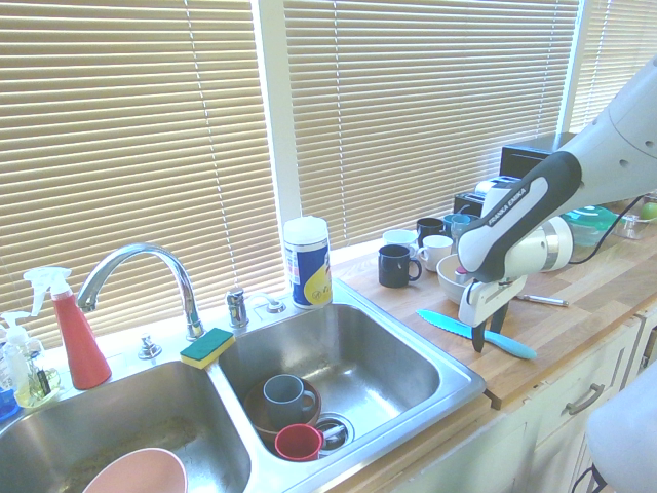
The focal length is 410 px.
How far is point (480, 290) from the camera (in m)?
0.740
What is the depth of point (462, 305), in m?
0.758
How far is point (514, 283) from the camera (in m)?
0.826
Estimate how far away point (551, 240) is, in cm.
62.7
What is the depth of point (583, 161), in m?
0.476
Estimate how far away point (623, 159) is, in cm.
44.6
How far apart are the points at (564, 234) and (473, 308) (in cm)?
19.8
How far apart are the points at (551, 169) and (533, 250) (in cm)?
16.3
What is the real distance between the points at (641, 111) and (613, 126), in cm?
3.5
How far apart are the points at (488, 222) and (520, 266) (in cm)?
9.1
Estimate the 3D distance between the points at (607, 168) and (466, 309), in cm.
36.1
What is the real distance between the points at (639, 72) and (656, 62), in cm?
2.4
